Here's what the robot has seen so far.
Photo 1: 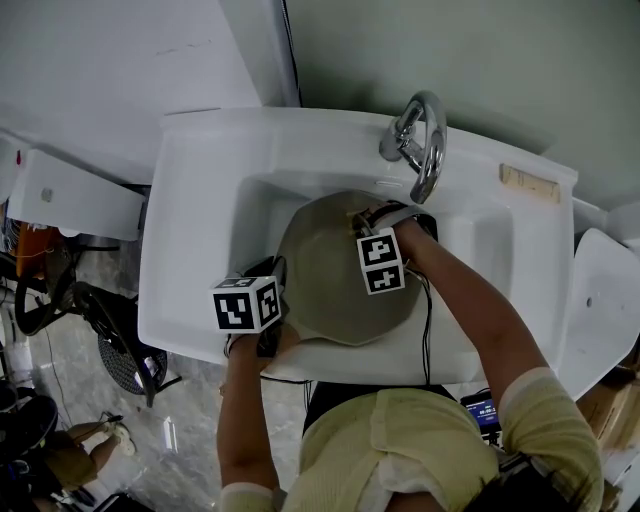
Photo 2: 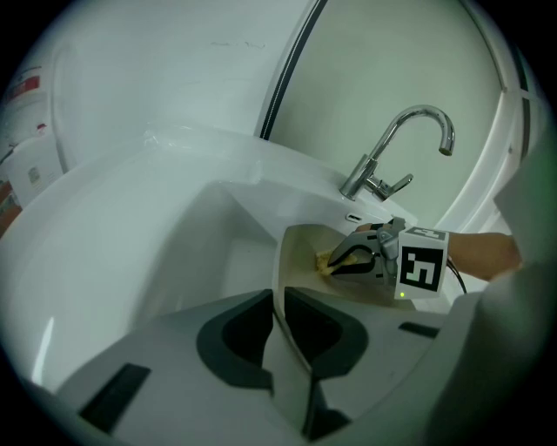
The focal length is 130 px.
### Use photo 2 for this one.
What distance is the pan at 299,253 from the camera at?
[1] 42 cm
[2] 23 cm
2

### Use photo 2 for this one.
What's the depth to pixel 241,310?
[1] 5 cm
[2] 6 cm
2

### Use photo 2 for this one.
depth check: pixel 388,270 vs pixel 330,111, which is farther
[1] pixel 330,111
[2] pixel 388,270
1

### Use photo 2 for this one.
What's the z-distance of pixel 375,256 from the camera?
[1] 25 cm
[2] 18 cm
2

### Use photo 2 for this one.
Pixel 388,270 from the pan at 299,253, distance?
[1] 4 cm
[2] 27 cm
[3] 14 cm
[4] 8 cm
3

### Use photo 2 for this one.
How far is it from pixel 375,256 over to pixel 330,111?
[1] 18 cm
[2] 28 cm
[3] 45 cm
3

